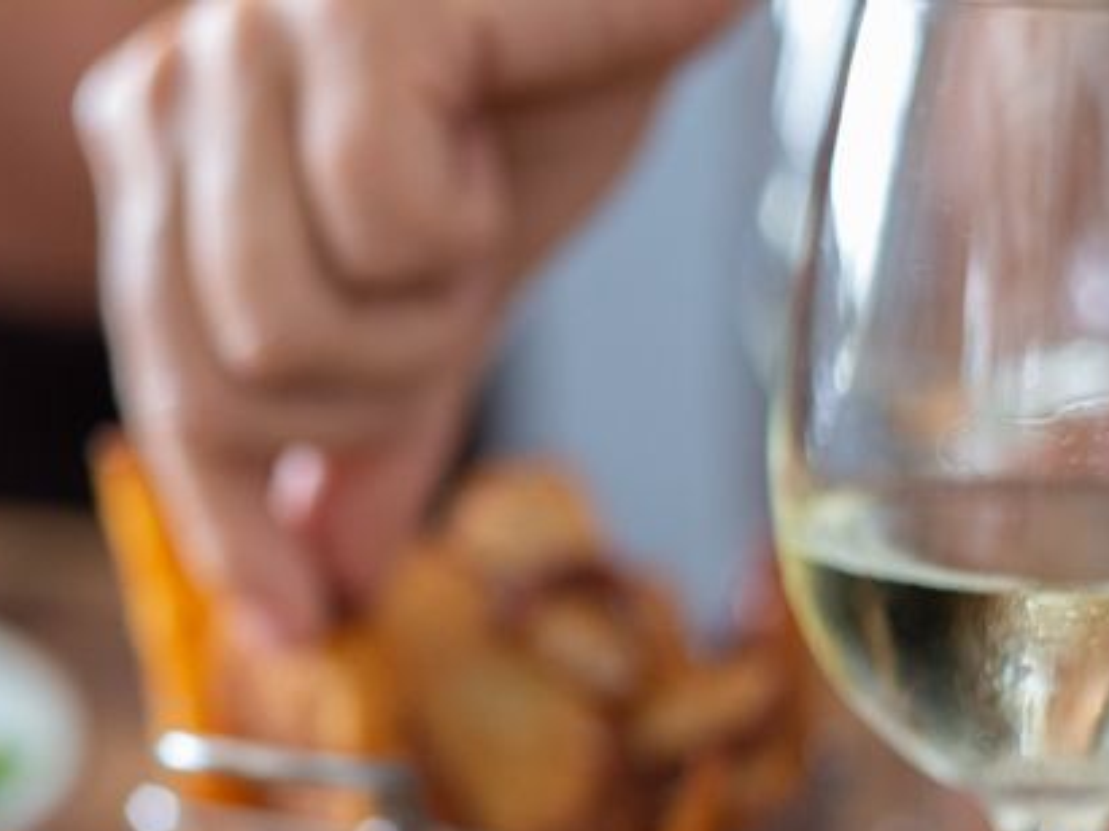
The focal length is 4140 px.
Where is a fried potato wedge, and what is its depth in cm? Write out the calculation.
Location: (157, 597)
Edge pixels: (109, 435), (198, 729)
Apparent span = √((198 - 109)² + (729 - 435)²) = 307 px
True span ≈ 5.3 cm
Distance = focal length × true span / apparent span = 4140 × 5.3 / 307 = 71.5 cm
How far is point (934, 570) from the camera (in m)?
0.543
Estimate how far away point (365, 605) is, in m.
0.721
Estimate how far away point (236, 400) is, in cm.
69.4
